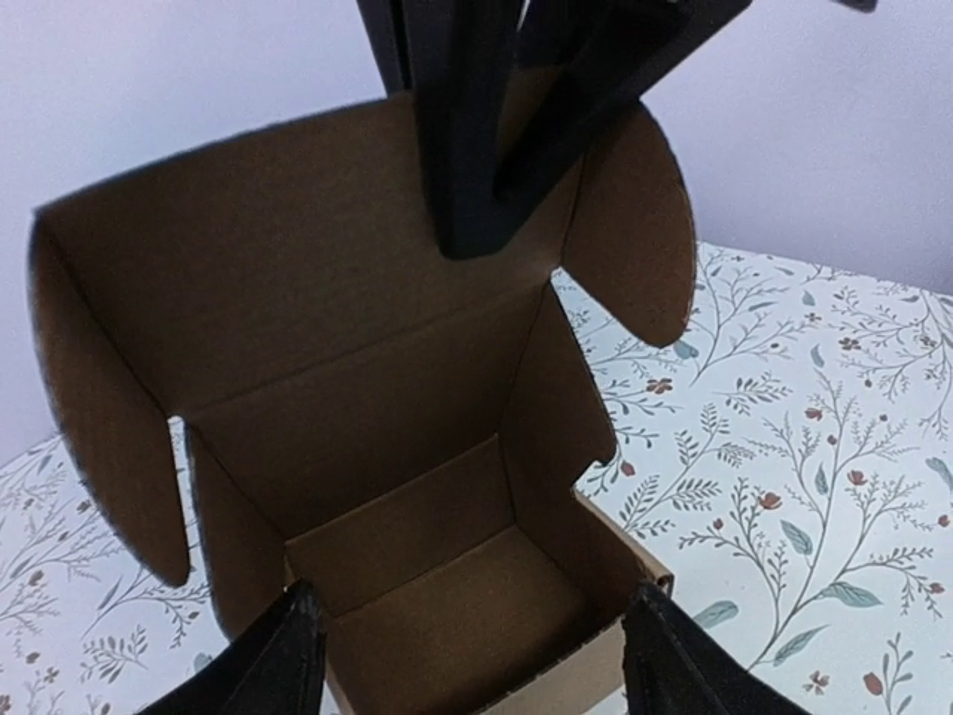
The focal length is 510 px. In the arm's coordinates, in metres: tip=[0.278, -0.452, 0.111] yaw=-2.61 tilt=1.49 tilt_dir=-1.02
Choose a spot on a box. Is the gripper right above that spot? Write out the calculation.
Box: at (389, 402)
Where the gripper would land: (505, 701)
Offset right in the picture ≈ -0.020 m
Offset up in the picture ≈ 0.055 m
Picture right, in the arm's axes = (cos(yaw), sin(yaw)) = (cos(-2.61), sin(-2.61)) = (-0.862, -0.507)
Picture up, in the arm's axes = (-sin(yaw), cos(yaw)) = (0.507, -0.862)
Move = offset right × picture right + offset up × picture up = -0.020 × (-0.862, -0.507) + 0.055 × (0.507, -0.862) = (0.045, -0.037) m
Target = tip + move = (0.278, -0.452) + (0.045, -0.037) = (0.323, -0.489) m
Distance to move = √(0.045² + (-0.037)²) = 0.058 m
Lined up (within 0.02 m)? 0.058 ≥ 0.02, so no
